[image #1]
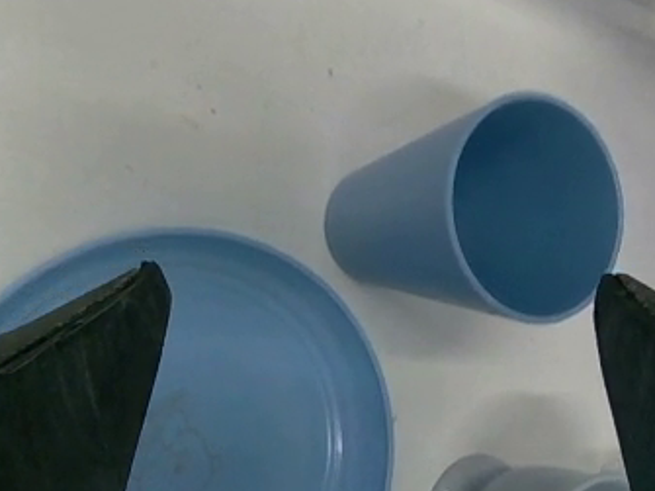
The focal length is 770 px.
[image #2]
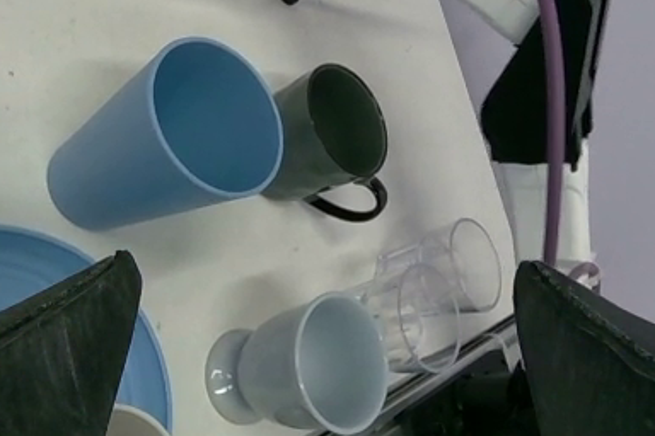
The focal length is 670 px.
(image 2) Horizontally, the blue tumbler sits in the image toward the left.
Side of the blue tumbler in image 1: right.
